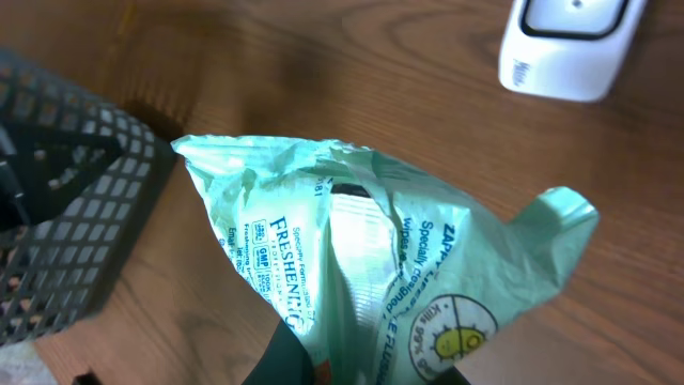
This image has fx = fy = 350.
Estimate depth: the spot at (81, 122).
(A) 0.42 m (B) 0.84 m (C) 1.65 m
A
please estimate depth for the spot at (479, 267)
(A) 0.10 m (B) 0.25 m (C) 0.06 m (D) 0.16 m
C
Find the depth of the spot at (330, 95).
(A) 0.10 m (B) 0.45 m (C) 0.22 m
B
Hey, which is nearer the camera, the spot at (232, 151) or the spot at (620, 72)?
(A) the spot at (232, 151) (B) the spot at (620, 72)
A
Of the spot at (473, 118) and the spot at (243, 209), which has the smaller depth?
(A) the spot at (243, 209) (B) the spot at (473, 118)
A
